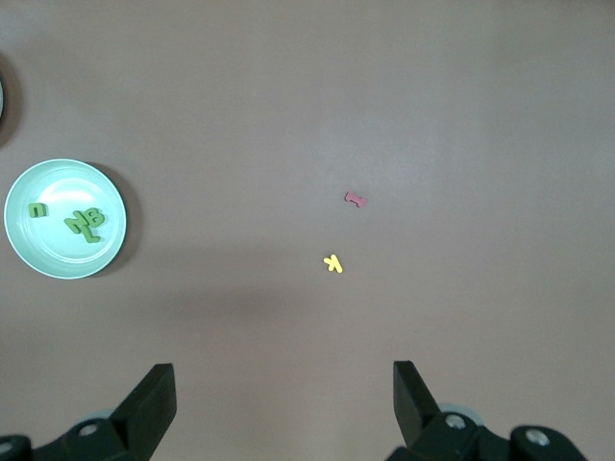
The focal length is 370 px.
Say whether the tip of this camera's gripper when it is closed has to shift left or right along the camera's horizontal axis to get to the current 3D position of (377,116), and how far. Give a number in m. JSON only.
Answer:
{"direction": "right", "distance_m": 0.116}

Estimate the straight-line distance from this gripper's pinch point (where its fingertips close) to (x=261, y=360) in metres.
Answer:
0.49

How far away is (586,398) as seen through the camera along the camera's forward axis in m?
0.64

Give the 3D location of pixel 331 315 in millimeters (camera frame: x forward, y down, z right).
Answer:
(618, 139, 35)

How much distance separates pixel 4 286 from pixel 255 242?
1.375 feet

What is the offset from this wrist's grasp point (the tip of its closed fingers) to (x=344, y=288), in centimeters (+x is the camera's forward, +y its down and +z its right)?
(44.9, 3.4, 6.8)

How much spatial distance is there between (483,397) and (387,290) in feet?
0.84

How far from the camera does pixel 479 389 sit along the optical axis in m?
0.63

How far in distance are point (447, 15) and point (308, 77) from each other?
232mm

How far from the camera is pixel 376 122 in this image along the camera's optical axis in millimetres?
582

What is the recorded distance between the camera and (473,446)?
0.313 ft

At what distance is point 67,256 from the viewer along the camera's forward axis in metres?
0.59

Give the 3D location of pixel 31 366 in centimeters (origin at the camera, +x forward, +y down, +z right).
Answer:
(61.7, 22.6, -46.7)

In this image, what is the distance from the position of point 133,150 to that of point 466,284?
582mm

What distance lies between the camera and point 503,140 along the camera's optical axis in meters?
0.59

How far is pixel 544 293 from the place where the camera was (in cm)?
61.7

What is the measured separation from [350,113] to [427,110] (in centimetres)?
12.1

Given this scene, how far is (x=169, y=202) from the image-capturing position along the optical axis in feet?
1.95

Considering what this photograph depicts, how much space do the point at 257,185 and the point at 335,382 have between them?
0.36 meters

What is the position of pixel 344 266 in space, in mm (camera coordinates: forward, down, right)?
(609, 57, 56)

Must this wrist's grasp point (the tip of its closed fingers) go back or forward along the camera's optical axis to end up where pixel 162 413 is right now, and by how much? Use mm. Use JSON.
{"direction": "back", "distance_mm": 26}

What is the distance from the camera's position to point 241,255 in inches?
23.81
